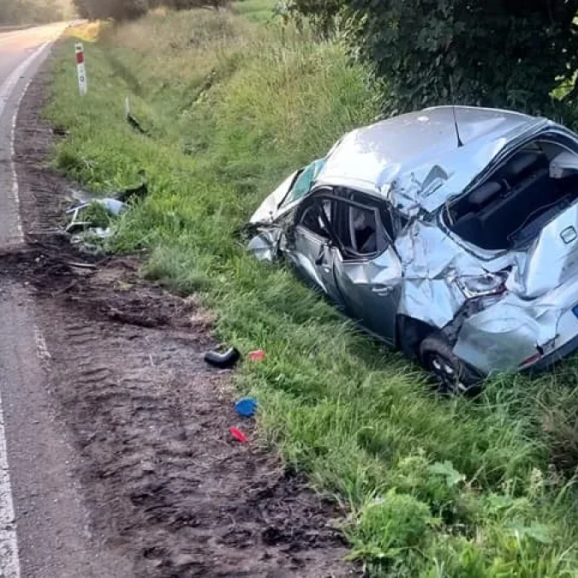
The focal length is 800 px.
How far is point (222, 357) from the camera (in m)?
4.50
